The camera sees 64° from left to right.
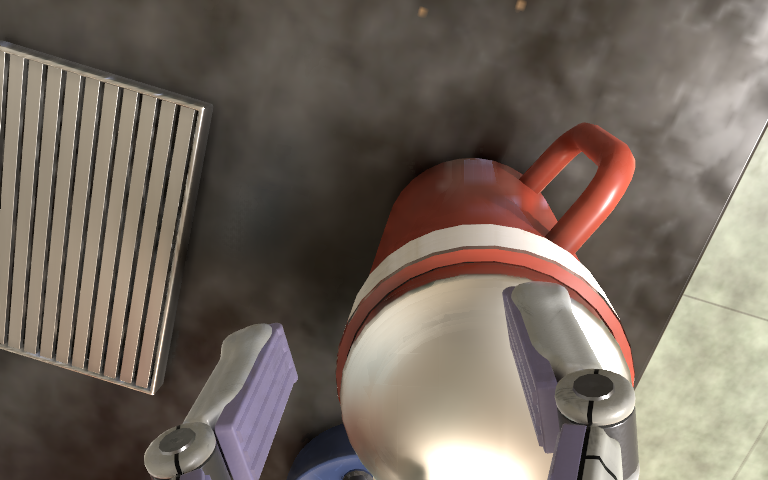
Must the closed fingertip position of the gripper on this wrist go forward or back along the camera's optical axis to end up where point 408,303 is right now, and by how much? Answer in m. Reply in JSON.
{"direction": "forward", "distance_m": 0.101}

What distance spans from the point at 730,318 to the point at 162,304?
1277 millimetres

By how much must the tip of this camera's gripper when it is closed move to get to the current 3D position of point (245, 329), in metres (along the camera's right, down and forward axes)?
(-0.033, -0.006, 0.011)

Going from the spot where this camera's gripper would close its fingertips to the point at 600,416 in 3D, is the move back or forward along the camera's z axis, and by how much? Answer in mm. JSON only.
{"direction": "back", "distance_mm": 37}

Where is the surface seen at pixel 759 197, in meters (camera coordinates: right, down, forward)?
(0.767, -0.087, 1.247)

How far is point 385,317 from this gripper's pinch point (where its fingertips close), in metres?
0.10

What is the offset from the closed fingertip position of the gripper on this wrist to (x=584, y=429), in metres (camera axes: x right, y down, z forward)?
(0.027, 0.001, -0.038)

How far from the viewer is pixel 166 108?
16.40 inches

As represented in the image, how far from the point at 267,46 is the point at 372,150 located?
0.325ft

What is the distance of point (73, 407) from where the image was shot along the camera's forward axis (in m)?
0.53

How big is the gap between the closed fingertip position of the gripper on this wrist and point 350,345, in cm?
13.0

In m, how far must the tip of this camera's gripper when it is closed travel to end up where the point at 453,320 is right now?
0.10

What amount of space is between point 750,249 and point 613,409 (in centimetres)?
140.2

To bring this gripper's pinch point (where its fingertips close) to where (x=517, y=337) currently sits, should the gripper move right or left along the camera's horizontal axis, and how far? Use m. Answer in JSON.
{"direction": "right", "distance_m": 0.024}

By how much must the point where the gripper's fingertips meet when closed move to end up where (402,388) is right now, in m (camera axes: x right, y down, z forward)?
(0.005, 0.030, 0.107)

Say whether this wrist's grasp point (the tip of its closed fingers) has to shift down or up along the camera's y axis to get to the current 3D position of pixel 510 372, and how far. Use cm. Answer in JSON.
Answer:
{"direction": "down", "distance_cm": 2.3}

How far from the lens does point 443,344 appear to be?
0.23 meters

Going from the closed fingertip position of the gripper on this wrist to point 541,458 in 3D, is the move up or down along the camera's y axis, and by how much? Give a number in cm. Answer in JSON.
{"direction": "down", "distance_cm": 5.8}

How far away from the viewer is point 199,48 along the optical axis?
417 millimetres

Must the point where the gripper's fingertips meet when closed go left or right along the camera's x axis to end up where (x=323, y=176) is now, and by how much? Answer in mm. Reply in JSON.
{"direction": "left", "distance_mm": 45}
